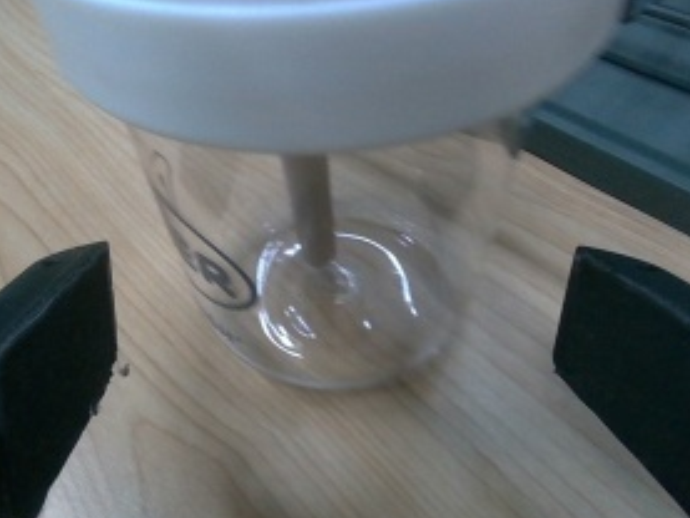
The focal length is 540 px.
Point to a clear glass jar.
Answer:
(332, 260)

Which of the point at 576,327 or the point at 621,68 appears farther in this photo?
the point at 621,68

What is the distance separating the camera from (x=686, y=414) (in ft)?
0.24

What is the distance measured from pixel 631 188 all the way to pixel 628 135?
0.01 m

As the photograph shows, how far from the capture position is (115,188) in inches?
7.07

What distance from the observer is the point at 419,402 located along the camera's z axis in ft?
0.44

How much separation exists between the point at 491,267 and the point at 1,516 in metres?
0.13

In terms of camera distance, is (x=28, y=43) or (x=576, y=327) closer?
(x=576, y=327)

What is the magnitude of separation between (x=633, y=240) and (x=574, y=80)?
0.179 feet

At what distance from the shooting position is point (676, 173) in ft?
0.53

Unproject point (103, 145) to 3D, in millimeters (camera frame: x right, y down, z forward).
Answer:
(-91, -43, 194)

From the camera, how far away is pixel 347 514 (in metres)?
0.12

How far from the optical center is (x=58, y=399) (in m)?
0.07

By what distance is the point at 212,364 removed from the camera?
5.48 inches

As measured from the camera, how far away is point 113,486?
0.394 ft

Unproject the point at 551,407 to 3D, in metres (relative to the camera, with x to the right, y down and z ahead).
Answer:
(0.048, 0.035, 0.134)

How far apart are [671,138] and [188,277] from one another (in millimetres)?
145

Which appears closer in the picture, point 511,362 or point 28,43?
point 511,362

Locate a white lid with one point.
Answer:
(315, 36)
